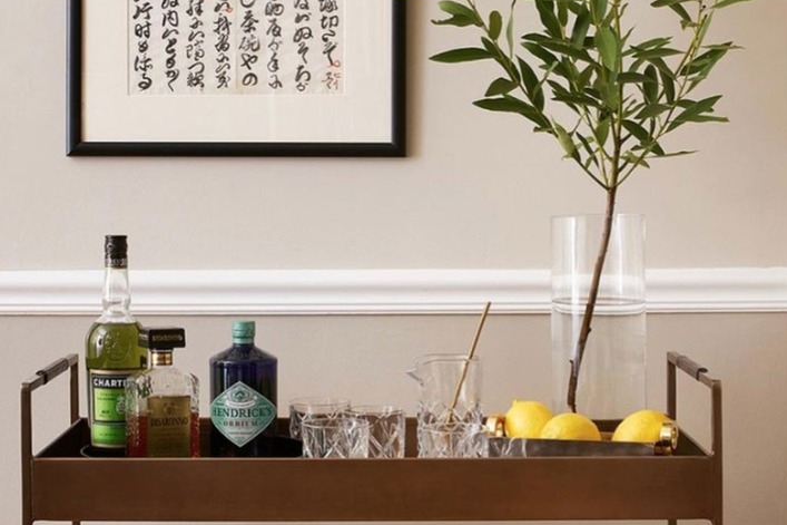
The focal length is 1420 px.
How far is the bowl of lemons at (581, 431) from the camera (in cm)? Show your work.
Endpoints: (484, 426), (677, 441)
Real size ≈ 22.5 cm
Size in the image = √((677 − 484)² + (441 − 426)²) = 194 px
Depth = focal length × real size / size in the image = 1420 × 22.5 / 194 = 164.7 cm
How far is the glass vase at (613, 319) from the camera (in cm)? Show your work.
Endpoints: (597, 216), (597, 420)
Real size ≈ 26.2 cm
Size in the image = 420 − 216 = 204 px
Depth = focal length × real size / size in the image = 1420 × 26.2 / 204 = 182.4 cm
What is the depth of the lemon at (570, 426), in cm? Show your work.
Endpoints: (540, 432), (600, 434)
Real size ≈ 7.0 cm
Size in the image = √((600 − 540)² + (434 − 432)²) = 60 px
Depth = focal length × real size / size in the image = 1420 × 7.0 / 60 = 165.7 cm
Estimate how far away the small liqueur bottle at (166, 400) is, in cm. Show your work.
Endpoints: (162, 328), (161, 458)
Real size ≈ 15.2 cm
Size in the image = √((162 − 161)² + (458 − 328)²) = 130 px
Depth = focal length × real size / size in the image = 1420 × 15.2 / 130 = 166.0 cm
